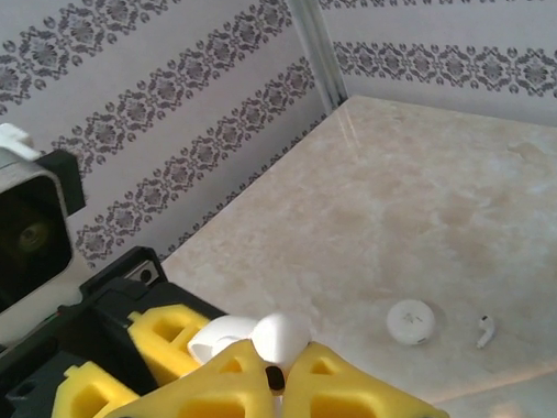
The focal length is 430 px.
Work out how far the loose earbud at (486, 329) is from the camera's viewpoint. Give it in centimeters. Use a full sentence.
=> From the viewpoint of this photo, the loose earbud at (486, 329) is 42.5 cm away.
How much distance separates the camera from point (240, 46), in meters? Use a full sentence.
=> Relative to the camera, point (240, 46) sits at a depth of 0.755 m.
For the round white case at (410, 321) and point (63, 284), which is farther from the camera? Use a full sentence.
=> In terms of distance to the camera, between the round white case at (410, 321) and point (63, 284) the larger belongs to the round white case at (410, 321).
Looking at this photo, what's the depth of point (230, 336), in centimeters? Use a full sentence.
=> The z-distance from the camera to point (230, 336) is 12.1 cm.
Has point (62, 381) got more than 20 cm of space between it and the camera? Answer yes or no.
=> No
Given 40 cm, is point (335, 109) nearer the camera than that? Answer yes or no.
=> No
